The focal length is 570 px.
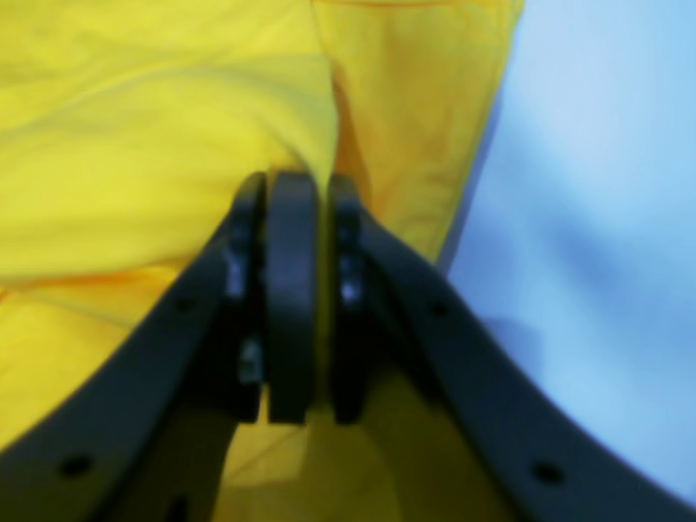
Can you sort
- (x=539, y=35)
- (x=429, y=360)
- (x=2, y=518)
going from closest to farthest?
(x=2, y=518), (x=429, y=360), (x=539, y=35)

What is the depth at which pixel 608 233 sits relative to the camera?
0.626 feet

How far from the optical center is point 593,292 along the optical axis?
7.56 inches

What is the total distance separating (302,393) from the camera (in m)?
0.097

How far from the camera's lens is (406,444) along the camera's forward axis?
0.083m

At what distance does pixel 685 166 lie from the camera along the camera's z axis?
0.188 metres

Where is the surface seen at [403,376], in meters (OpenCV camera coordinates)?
(0.007, 0.016, 0.080)

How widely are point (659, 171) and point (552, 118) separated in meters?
0.037

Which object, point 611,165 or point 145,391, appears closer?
point 145,391

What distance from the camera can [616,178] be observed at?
18.9 centimetres

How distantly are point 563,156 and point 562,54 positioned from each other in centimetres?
3.2

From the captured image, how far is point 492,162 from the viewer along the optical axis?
0.190 meters

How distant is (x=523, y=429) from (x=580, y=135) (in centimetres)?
14.8

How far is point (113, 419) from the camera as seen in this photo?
2.50 inches

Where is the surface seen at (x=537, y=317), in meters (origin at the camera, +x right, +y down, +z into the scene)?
(0.062, 0.019, 0.194)

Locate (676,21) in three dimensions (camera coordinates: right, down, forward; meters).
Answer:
(0.103, -0.075, 0.187)

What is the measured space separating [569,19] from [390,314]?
14.6 cm

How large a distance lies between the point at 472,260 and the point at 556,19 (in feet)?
0.266

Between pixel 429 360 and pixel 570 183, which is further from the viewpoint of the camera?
pixel 570 183

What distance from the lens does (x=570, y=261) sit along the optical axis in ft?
0.629

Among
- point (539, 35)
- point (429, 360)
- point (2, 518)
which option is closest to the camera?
point (2, 518)

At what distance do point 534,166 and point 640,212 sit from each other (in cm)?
3.6
